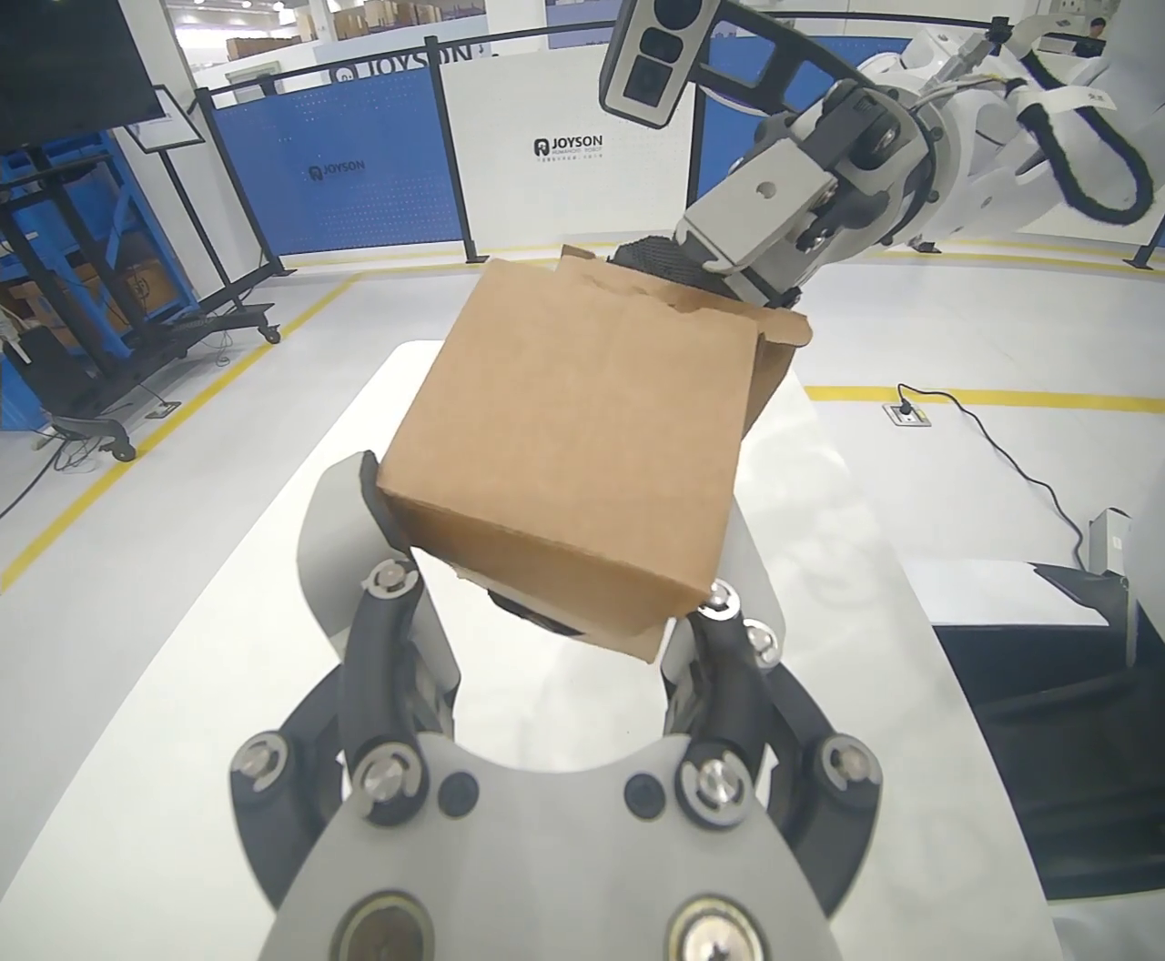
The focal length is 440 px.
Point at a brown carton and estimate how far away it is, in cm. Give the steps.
Position in the image: (564, 451)
Edge pixels: (430, 372), (732, 492)
Apparent span = sqrt((732 - 430)^2 + (492 - 372)^2) = 325 px
True span ≈ 8.0 cm
Depth = focal length * true span / apparent span = 440 * 8.0 / 325 = 10.8 cm
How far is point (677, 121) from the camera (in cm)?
231.3
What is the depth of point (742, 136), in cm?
231.8
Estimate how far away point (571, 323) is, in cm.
11.7
